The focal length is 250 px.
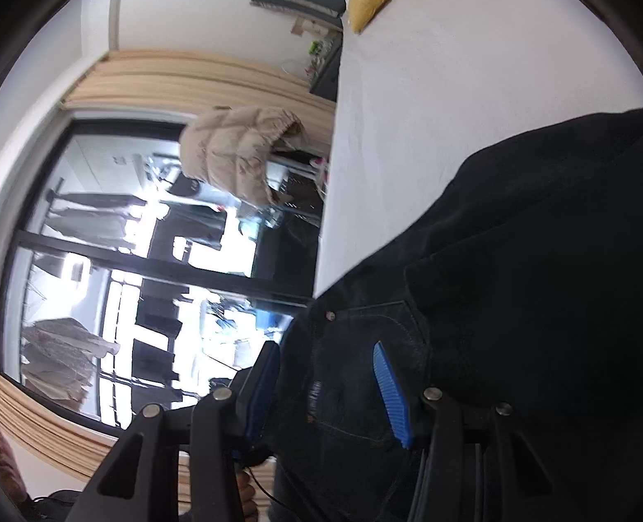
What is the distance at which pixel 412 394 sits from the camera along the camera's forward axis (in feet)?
0.25

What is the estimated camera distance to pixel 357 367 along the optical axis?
0.676ft

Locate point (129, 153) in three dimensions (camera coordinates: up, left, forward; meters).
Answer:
(0.924, 1.570, 1.528)

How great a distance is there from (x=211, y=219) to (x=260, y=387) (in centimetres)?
258.6

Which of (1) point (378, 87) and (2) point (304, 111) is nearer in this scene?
(1) point (378, 87)

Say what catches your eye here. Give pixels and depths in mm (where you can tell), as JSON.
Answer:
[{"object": "pants", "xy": [530, 241]}, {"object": "beige puffy jacket", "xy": [238, 151], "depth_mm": 1115}, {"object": "large window", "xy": [117, 241]}]

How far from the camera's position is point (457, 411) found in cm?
6.2

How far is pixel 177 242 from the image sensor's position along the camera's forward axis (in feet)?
7.54

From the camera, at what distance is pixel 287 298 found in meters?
1.36

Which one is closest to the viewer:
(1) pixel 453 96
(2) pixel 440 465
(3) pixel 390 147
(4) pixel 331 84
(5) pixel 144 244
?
(2) pixel 440 465

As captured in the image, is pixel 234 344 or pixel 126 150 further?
pixel 234 344

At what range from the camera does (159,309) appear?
86.37 inches

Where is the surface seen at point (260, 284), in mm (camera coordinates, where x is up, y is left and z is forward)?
(-121, 320, 1319)

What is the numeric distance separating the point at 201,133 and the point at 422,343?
137.9 centimetres

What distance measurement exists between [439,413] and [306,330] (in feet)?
0.82

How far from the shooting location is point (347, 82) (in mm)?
516

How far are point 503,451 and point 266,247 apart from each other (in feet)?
4.99

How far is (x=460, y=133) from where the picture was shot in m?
0.17
